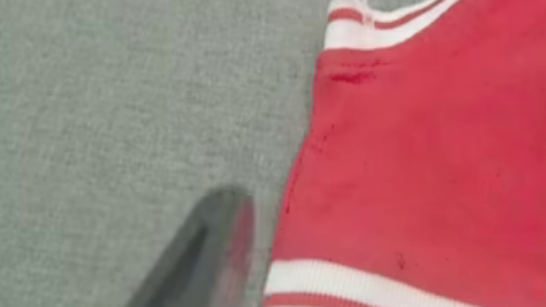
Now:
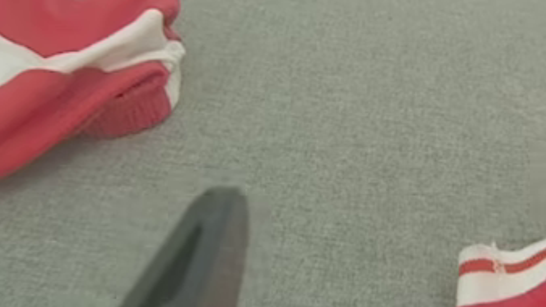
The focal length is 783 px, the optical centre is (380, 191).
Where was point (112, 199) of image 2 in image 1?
out of view
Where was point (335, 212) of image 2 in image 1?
out of view
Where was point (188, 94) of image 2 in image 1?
out of view
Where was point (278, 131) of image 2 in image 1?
out of view
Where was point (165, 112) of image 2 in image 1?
out of view
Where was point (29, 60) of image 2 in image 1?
out of view
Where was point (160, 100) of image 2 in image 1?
out of view
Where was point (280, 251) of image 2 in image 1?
[153, 4]
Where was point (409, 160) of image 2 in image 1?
out of view
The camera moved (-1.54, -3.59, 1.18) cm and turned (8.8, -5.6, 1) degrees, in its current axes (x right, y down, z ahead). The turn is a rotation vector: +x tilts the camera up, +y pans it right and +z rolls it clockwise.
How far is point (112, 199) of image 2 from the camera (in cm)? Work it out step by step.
Match in image 1: out of view, so can't triangulate
Depth ≈ 24.0 cm
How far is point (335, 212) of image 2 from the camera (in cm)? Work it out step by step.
Match in image 1: out of view, so can't triangulate
Depth ≈ 24.8 cm
